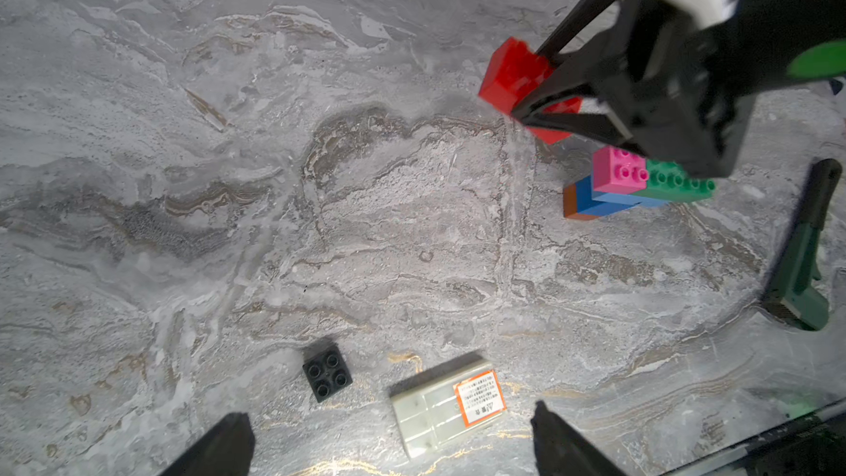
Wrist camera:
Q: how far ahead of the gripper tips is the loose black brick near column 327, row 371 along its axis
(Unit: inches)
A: approximately 5.2 inches
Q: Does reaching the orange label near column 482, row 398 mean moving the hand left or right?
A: right
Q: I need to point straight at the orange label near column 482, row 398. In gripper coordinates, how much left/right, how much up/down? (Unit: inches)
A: right 3.1 inches, down 5.9 inches
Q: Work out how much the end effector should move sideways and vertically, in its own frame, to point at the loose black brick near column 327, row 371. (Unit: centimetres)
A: left 5.4 centimetres, down 11.4 centimetres
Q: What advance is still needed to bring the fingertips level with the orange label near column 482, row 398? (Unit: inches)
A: approximately 5.3 inches
